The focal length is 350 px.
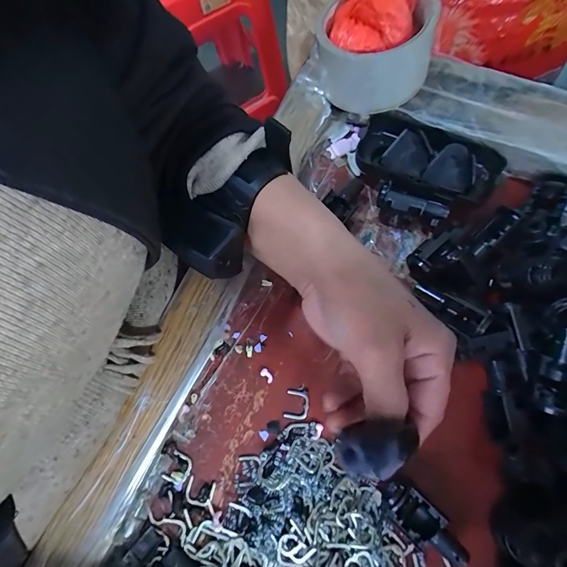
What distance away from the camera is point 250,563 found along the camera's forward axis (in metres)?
0.220

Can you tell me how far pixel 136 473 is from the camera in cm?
22.9

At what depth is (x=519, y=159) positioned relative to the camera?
10.91 inches

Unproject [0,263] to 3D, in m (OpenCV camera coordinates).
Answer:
(-0.088, -0.006, 0.109)

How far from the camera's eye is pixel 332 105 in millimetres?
301

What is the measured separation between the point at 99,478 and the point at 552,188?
39.1 centimetres

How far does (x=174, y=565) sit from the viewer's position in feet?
0.714

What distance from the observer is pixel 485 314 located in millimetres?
228

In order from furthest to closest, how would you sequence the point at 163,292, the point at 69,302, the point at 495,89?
the point at 495,89 > the point at 163,292 > the point at 69,302

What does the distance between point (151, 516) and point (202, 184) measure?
21.9cm

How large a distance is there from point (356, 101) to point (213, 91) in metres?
0.119

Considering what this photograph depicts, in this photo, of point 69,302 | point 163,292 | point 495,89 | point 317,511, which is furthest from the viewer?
point 495,89

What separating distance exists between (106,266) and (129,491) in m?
0.168

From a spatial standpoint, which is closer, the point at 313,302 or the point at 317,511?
the point at 313,302

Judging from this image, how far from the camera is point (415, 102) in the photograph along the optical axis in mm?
283

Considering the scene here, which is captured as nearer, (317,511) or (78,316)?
(78,316)

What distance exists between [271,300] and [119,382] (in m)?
0.118

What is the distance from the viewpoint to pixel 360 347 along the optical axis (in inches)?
6.20

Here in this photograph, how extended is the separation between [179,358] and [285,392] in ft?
0.260

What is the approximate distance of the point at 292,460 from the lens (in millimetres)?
235

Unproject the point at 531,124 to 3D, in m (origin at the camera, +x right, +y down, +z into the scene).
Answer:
(0.197, -0.127, 0.278)

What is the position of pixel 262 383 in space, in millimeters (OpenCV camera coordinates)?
(-15, 73, 254)
